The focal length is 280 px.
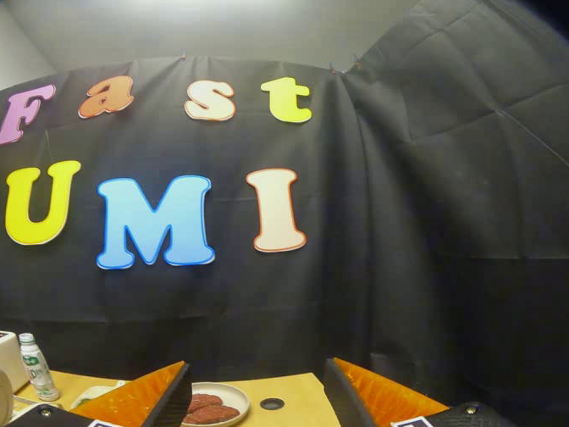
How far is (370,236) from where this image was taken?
90.4 cm

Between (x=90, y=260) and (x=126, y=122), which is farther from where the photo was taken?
(x=126, y=122)

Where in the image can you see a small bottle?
(36, 368)

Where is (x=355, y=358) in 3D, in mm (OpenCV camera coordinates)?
(252, 547, 793)

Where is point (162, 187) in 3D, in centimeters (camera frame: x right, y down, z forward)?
(-37.3, -10.2, 80.0)

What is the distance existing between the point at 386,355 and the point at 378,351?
3.3 centimetres

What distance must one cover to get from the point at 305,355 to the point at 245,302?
0.285 m

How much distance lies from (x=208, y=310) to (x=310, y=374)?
0.370m

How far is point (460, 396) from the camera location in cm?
50.4

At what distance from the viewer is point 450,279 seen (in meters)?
0.651

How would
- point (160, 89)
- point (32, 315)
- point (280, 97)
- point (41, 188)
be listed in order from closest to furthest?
point (32, 315)
point (41, 188)
point (160, 89)
point (280, 97)

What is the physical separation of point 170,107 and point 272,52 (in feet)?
2.034

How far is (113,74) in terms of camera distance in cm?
86.3

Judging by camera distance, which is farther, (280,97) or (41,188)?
(280,97)

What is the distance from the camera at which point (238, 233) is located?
0.831m

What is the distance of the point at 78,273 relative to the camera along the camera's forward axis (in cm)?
64.2

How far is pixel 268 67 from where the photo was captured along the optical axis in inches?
42.60

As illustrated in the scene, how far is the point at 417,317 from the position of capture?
2.376 feet
